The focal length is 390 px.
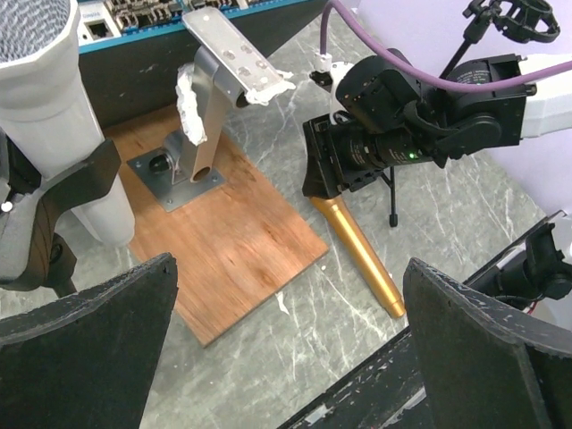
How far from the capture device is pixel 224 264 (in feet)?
1.664

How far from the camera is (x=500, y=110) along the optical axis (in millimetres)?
329

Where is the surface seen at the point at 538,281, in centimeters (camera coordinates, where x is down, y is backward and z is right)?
(9.7, -53.4, 36.5)

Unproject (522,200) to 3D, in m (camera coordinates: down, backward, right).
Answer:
(-0.029, -0.766, 0.487)

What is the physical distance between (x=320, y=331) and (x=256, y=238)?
0.500ft

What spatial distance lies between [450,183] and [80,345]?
2.454ft

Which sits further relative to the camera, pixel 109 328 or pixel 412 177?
pixel 412 177

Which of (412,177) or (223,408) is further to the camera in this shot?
(412,177)

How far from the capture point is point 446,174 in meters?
0.741

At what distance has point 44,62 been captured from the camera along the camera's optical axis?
0.121 m

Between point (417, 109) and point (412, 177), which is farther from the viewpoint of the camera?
point (412, 177)

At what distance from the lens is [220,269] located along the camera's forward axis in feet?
1.644

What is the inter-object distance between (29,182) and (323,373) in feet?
1.316

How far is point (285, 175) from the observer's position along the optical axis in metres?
0.632

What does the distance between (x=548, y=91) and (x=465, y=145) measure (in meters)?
0.078

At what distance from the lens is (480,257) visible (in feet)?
2.135

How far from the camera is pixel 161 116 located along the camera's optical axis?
0.611 metres

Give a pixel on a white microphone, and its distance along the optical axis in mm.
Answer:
[43,115], 145 mm
